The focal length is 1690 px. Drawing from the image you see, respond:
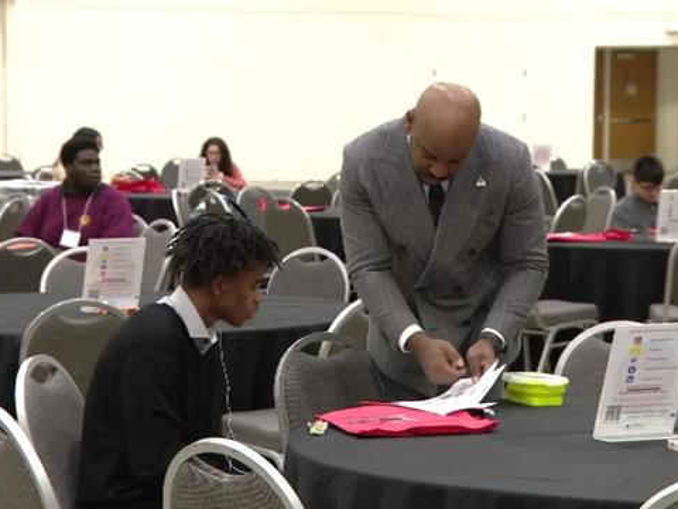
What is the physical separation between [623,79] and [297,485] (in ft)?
69.2

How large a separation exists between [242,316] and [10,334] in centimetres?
183

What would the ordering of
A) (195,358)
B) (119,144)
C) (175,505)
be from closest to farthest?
(175,505) < (195,358) < (119,144)

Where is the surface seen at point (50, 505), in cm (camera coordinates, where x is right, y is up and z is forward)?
(-53, -46, 312)

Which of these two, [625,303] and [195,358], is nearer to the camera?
[195,358]

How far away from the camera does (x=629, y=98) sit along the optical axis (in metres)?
23.8

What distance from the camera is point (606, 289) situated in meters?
8.24

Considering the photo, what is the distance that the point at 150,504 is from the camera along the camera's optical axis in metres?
3.30

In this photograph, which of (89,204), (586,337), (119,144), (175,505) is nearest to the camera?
(175,505)

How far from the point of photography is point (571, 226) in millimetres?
9705

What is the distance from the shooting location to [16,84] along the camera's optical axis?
18890 mm

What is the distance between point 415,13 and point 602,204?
10147 millimetres

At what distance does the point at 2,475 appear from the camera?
3.22 meters

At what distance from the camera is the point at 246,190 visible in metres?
10.9

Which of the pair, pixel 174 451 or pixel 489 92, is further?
pixel 489 92

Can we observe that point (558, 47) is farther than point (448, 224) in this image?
Yes

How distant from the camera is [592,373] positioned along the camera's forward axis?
4279 mm

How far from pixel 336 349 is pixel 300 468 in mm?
1793

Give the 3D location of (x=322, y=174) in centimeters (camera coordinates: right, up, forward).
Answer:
(-20, 97, 2053)

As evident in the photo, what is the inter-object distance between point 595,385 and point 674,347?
856mm

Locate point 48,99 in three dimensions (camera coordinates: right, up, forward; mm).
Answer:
(-3269, 1742, 19061)

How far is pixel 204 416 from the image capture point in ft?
11.4

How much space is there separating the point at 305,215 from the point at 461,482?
649 centimetres
